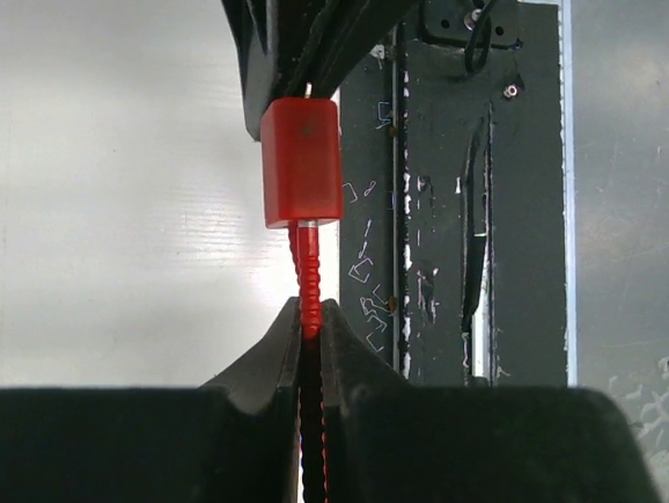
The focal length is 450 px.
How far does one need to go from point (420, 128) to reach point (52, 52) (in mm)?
227

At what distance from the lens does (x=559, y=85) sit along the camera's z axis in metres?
0.323

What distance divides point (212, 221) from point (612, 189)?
0.285 m

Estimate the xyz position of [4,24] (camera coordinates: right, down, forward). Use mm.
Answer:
(-187, -128, 247)

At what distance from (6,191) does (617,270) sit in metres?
0.401

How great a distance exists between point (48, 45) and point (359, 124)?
19.3 cm

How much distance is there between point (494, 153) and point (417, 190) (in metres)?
0.062

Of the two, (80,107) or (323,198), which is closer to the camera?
(323,198)

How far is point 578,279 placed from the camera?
1.055ft

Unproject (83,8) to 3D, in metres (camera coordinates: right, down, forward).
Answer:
(-0.147, -0.142, 0.257)

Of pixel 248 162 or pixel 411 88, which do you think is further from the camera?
pixel 411 88

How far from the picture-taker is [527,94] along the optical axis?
1.037 feet

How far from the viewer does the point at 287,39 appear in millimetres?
104

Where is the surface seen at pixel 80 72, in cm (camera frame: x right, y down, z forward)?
(-14.8, -10.4, 25.5)

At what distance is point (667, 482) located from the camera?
1.088ft

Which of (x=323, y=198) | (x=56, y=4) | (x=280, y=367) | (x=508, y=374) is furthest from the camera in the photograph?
(x=508, y=374)

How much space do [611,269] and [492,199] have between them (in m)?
0.107

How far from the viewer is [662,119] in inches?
13.53

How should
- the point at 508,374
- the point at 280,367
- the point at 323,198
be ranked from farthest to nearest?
the point at 508,374
the point at 323,198
the point at 280,367

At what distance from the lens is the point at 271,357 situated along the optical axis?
9.5 centimetres

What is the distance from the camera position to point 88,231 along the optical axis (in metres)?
0.254

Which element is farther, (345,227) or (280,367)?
(345,227)

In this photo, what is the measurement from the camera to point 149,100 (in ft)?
0.866
